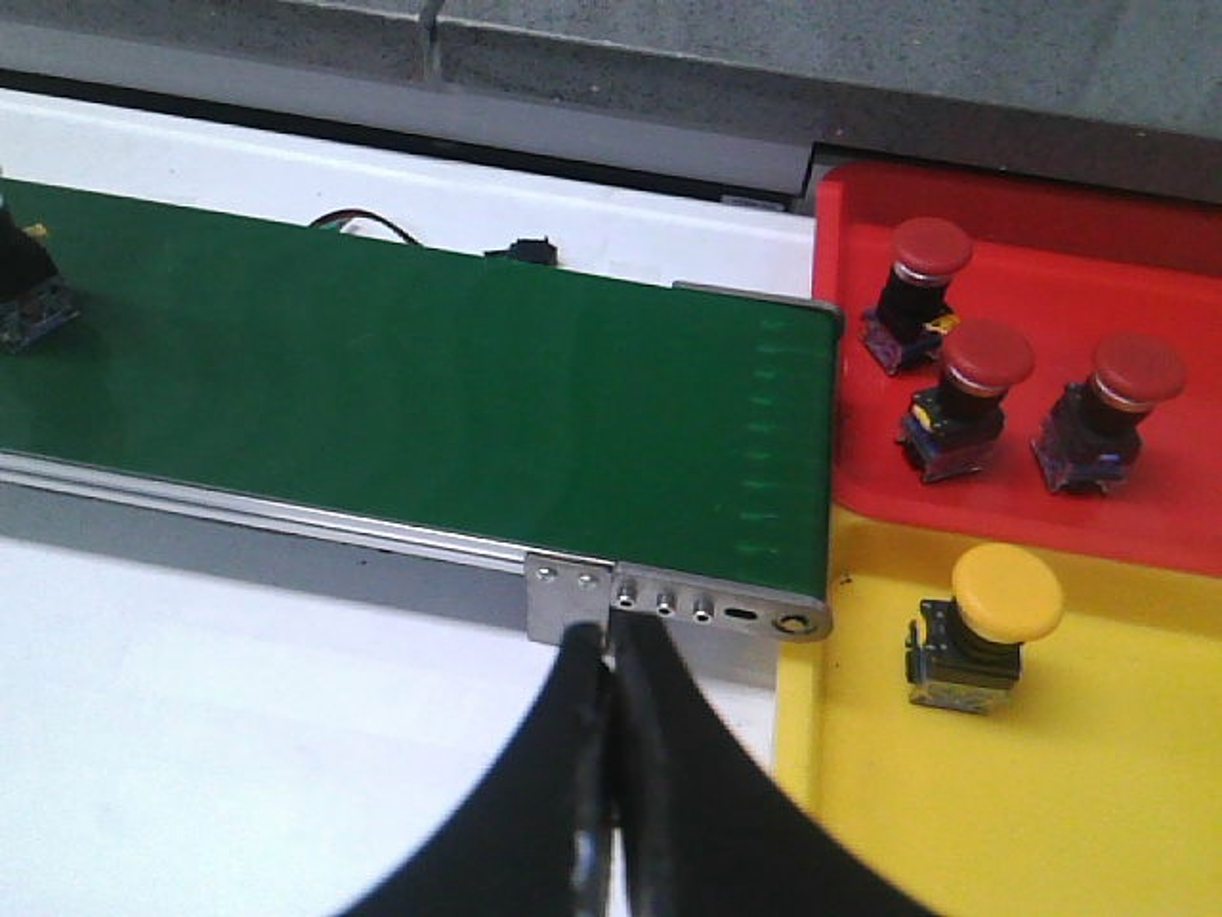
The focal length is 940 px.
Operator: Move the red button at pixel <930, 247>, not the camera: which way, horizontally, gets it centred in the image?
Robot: left
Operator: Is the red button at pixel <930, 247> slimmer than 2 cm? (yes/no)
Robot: no
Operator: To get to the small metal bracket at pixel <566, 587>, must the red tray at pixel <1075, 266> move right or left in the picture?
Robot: left
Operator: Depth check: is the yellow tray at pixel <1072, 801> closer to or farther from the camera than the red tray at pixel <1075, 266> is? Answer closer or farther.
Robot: closer
